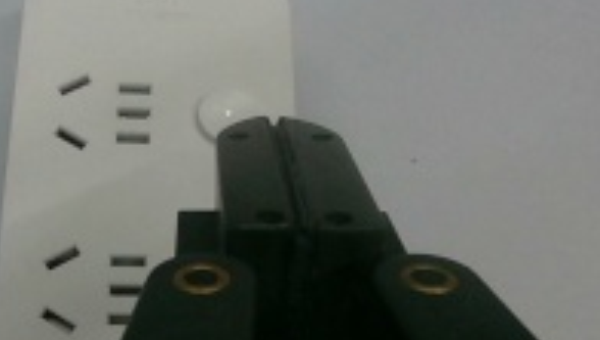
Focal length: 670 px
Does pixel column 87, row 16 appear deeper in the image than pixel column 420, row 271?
Yep.
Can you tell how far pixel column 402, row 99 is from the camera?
21.3cm.
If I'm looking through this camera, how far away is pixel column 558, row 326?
19.4cm.
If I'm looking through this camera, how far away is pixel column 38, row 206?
14.3cm.
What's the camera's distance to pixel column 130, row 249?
14.4cm.
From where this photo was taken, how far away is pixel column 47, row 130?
15.0cm.
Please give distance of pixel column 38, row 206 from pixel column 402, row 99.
11.7cm.
